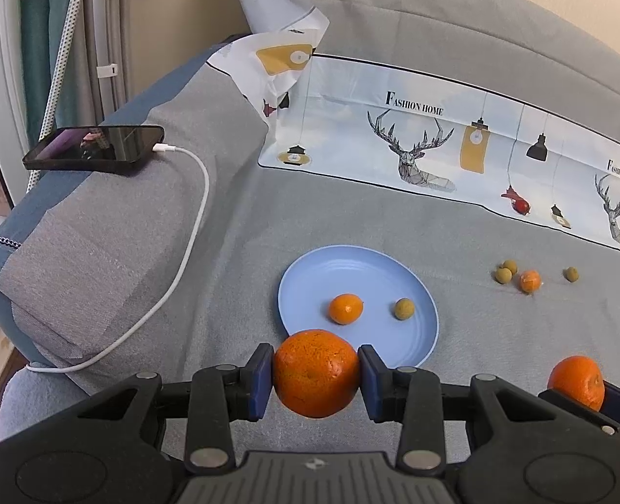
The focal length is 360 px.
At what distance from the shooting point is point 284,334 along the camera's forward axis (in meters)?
0.384

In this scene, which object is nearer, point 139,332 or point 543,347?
point 139,332

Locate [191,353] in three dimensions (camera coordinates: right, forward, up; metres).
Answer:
(-0.124, 0.354, -0.105)

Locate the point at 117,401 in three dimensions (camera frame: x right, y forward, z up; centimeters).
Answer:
(-5.1, 7.9, -3.8)

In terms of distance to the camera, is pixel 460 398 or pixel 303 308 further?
pixel 303 308

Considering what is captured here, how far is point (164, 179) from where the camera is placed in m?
0.319

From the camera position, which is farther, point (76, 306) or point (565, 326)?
point (565, 326)

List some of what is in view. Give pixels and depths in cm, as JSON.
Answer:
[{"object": "round light-blue plate", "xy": [313, 275], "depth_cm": 44.5}, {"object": "small orange fruit", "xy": [346, 308], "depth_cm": 39.3}, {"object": "big round orange", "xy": [316, 372], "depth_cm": 12.3}, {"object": "little yellow-brown fruit", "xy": [404, 308], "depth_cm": 41.7}]

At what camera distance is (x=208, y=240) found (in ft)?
1.333

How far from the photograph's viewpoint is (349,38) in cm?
61.4

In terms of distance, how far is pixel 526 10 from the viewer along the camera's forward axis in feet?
1.730

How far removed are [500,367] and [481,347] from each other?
3.6 centimetres

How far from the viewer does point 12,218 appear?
0.762 feet

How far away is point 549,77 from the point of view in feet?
1.934

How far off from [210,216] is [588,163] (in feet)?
2.764

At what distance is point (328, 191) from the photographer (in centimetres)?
59.6

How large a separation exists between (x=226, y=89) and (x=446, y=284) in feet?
1.383

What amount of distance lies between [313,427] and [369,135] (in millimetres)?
583
